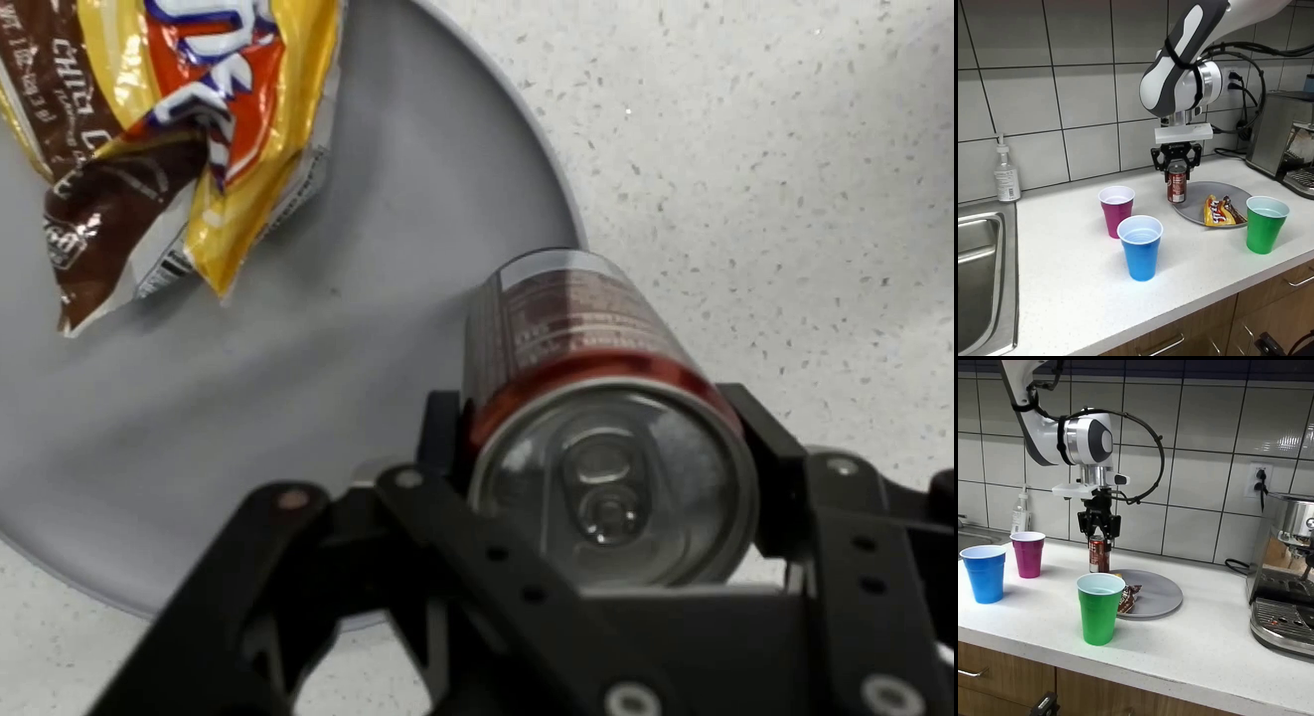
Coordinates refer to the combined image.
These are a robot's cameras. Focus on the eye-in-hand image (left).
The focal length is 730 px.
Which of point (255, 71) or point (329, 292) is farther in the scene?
point (329, 292)

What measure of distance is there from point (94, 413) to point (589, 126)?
0.708 ft

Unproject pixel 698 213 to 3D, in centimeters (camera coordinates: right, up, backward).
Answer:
(7.5, 4.9, -24.7)

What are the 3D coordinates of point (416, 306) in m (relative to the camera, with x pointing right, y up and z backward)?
(-0.022, 0.019, -0.259)

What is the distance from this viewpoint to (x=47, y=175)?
0.23m

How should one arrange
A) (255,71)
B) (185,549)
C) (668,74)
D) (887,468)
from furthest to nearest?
(185,549), (887,468), (668,74), (255,71)

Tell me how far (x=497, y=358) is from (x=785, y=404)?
15.7cm

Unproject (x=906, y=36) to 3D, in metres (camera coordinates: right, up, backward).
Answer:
(0.130, 0.098, -0.224)

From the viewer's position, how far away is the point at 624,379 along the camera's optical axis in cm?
13.6

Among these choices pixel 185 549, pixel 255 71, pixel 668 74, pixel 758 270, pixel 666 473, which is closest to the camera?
pixel 666 473

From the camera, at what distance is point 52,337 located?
270 millimetres

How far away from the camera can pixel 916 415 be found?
0.27 m

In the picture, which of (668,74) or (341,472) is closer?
(668,74)

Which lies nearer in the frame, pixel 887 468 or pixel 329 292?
pixel 329 292

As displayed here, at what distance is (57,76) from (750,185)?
0.22 m

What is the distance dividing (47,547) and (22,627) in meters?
0.06

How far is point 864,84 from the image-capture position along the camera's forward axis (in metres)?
0.23

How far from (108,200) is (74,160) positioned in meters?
0.03

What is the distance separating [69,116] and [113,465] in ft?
0.46

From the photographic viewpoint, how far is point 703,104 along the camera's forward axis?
234 mm

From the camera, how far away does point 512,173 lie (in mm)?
236

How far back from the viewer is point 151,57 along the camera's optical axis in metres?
0.21

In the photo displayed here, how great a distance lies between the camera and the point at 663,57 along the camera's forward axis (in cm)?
22.9
